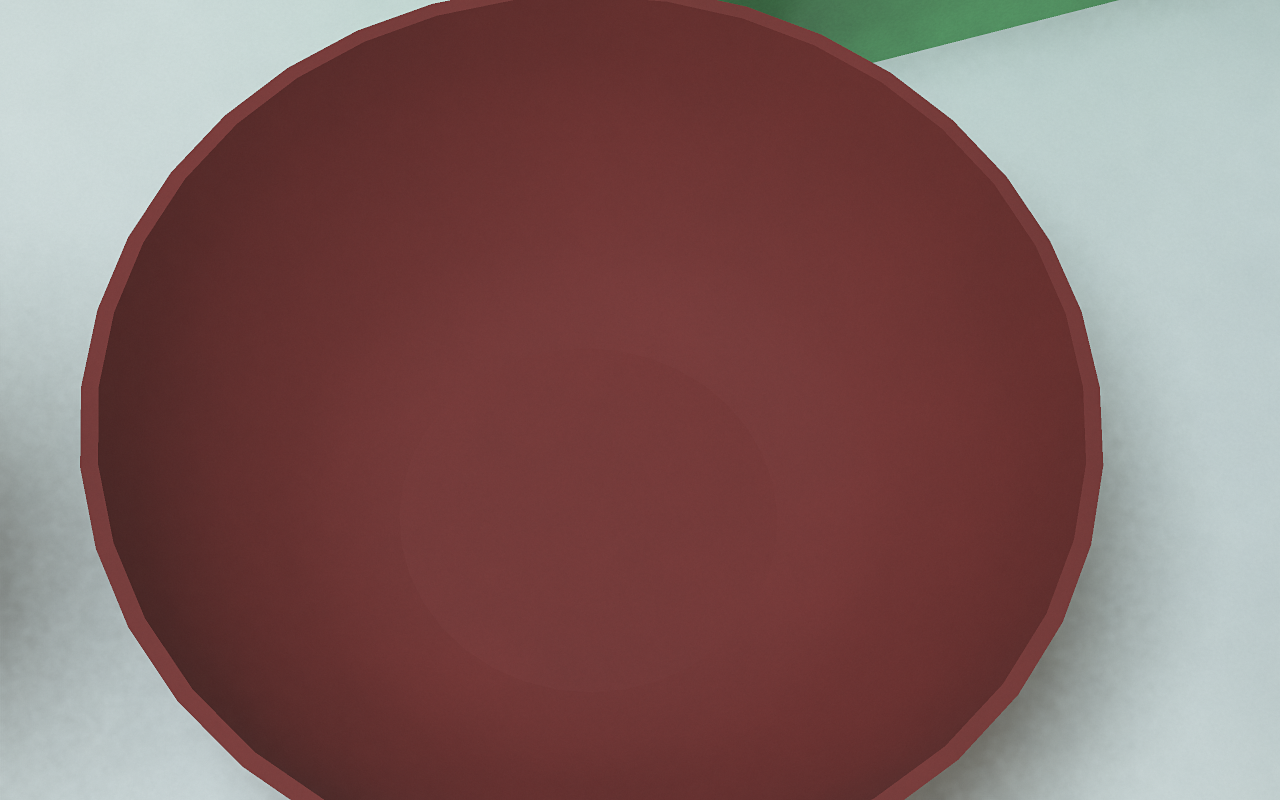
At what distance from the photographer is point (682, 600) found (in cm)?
41.0

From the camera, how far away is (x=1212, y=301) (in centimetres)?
45.2

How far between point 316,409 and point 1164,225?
186mm

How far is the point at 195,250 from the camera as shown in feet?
1.293

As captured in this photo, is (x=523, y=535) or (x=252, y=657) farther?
(x=523, y=535)

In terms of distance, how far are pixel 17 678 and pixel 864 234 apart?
0.184m

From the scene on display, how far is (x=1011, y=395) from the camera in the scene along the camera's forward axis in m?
0.395

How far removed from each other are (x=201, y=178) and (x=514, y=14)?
0.227ft

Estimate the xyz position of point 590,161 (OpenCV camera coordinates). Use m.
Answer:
(-0.010, -0.048, 0.432)

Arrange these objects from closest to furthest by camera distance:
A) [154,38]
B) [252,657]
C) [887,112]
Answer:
[252,657] < [887,112] < [154,38]

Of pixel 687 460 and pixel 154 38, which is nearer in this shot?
pixel 687 460

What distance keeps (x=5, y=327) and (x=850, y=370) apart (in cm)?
17.2

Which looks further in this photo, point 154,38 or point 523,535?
point 154,38

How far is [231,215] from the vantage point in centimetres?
40.0

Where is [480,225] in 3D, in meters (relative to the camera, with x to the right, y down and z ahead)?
(-0.032, -0.035, 0.432)

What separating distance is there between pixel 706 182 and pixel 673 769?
12.0 centimetres

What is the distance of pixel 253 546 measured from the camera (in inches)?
15.52

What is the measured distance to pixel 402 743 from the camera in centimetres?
38.0

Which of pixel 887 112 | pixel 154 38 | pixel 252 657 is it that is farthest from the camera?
pixel 154 38

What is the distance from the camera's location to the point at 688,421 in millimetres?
428

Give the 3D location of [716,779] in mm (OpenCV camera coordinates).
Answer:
(14, 68, 379)

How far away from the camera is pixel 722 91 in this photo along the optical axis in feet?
1.384

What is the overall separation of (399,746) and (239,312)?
0.089 metres
